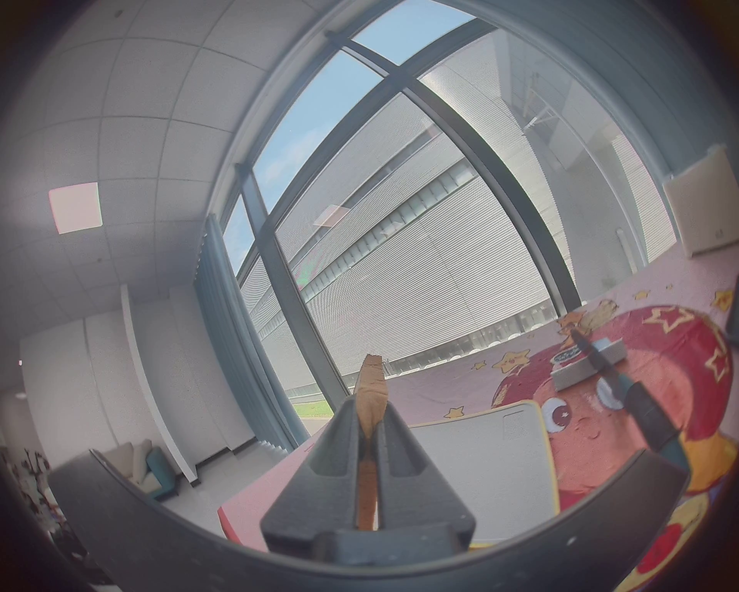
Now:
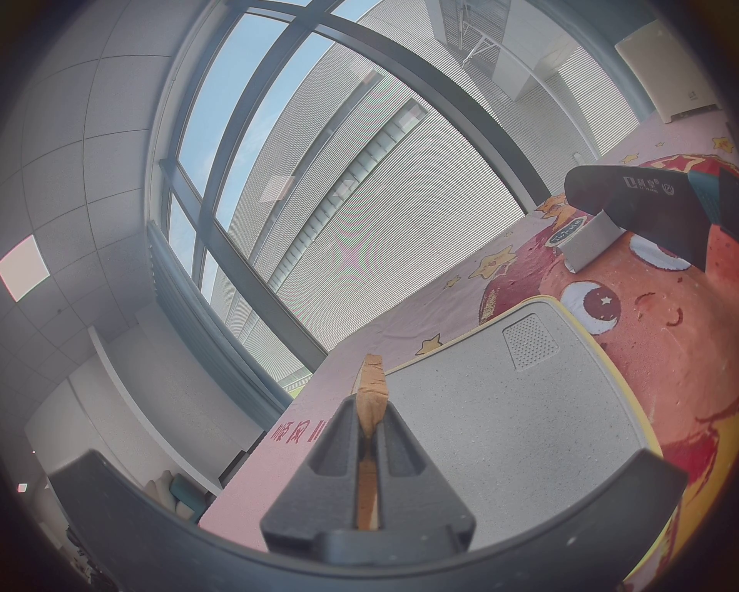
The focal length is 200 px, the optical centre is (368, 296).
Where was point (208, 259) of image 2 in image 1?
[256, 265]
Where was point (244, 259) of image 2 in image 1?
[290, 274]
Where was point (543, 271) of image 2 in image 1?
[540, 382]
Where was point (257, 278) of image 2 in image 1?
[296, 293]
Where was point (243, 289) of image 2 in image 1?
[283, 300]
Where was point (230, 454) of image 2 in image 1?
[215, 446]
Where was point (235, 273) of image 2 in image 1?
[278, 287]
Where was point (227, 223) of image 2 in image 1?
[281, 239]
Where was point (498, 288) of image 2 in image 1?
[510, 384]
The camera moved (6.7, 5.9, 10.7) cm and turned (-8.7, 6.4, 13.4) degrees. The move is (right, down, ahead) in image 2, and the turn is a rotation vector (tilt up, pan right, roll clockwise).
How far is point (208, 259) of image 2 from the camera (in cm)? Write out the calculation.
In image 1: (256, 265)
Lens distortion: too large to triangulate
Depth by eye: about 147.2 cm
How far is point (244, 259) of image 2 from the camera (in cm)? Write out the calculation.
In image 1: (290, 274)
Lens distortion: too large to triangulate
Depth by eye: about 129.2 cm
